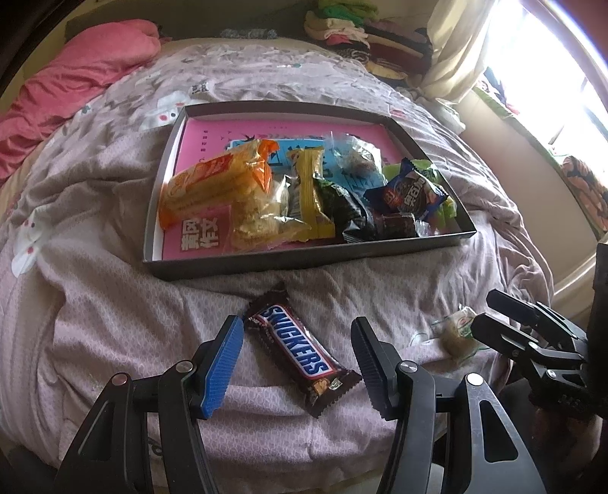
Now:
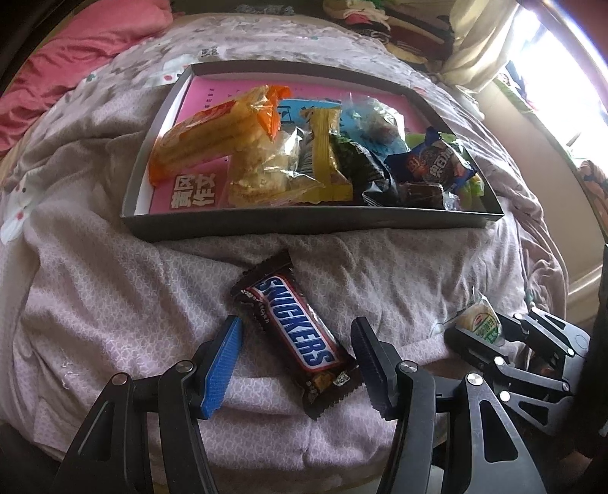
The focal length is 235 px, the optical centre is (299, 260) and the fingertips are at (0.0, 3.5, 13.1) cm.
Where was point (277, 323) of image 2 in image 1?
[280, 342]
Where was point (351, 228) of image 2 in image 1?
[335, 261]
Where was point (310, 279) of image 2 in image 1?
[303, 305]
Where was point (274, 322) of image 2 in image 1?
[278, 342]
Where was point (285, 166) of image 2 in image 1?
[277, 212]
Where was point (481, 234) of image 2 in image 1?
[455, 251]
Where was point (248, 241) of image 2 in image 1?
[250, 278]
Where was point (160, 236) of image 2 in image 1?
[176, 276]
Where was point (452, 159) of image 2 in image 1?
[424, 188]
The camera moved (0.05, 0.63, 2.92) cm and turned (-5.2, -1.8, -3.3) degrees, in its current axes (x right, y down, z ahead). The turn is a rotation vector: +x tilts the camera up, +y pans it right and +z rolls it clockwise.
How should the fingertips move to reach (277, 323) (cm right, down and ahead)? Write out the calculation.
Same point in image 1: (280, 342)
Lens distortion: small
Without the rotation = (280, 342) rotated by (5.2, 1.8, 3.3) degrees = (284, 318)
Disparity in x = 284 − 277 = 7 px, too small to triangulate
Depth ≈ 11.1 cm
Right of the camera = (x − centre x) × depth ÷ focal length = (277 − 299) × 11.1 ÷ 235 = -1.0 cm
Down from the camera = (y − centre y) × depth ÷ focal length = (323 − 260) × 11.1 ÷ 235 = 3.0 cm
Offset = (right, down, depth) − fingertips = (-1.0, 3.0, 11.1) − (0.0, 3.5, 13.1) = (-1.0, -0.5, -2.0) cm
Between the fingers? yes
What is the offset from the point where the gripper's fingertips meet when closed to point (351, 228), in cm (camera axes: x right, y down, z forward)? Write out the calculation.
Same point in image 1: (335, 261)
Lens distortion: small
Without the rotation = (335, 261) rotated by (5.2, 1.8, 3.3) degrees = (343, 242)
Disparity in y = 242 − 228 = 14 px
Pixels from centre = 242 − 260 = -18 px
Depth = (focal length × move down − pixels from centre × move ahead) ÷ disparity = (235 × 0.63 − (-18) × 2.92) ÷ 14 = (148.05 − (-52.56)) ÷ 14 = 200.61 ÷ 14 = 14.3 cm
Right of the camera = (x − centre x) × depth ÷ focal length = (351 − 299) × 14.3 ÷ 235 = 3.2 cm
Down from the camera = (y − centre y) × depth ÷ focal length = (228 − 260) × 14.3 ÷ 235 = -1.9 cm
Offset = (right, down, depth) − fingertips = (3.2, -1.9, 14.3) − (0.0, 3.5, 13.1) = (3.2, -5.4, 1.2) cm
Between the fingers? no
